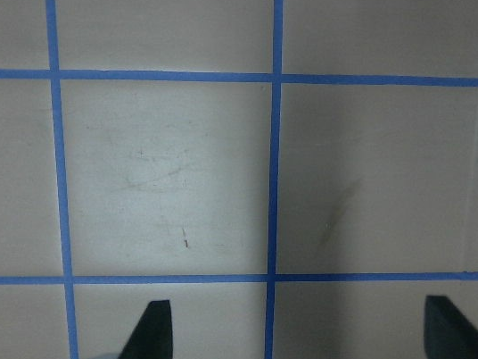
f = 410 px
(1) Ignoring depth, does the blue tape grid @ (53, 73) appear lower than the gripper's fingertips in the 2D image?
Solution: No.
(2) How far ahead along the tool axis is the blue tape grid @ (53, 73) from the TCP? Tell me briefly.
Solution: 30.3cm along the approach axis.
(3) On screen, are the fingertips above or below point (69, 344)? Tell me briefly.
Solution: In the photo, the fingertips are above point (69, 344).
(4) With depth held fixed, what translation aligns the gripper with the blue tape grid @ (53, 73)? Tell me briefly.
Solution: Roughly 24.3cm to the left and 11.7cm up.
